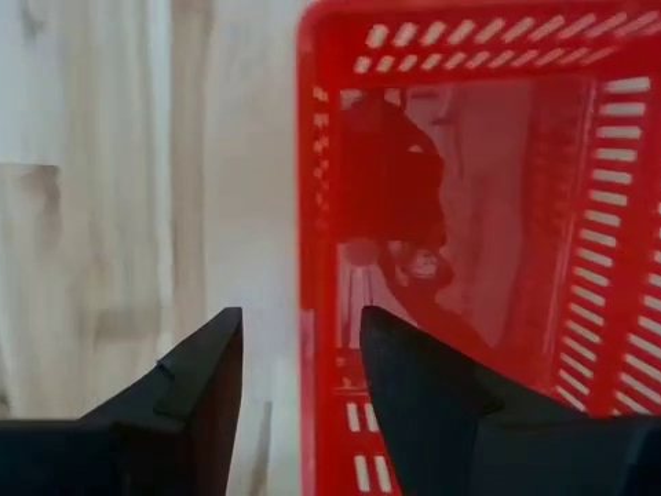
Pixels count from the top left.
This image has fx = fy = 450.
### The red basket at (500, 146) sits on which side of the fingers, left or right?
Right.

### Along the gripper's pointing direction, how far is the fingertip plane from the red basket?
About 69 millimetres.

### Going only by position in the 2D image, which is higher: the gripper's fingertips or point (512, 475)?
The gripper's fingertips.

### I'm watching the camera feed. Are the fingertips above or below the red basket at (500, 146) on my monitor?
Below.

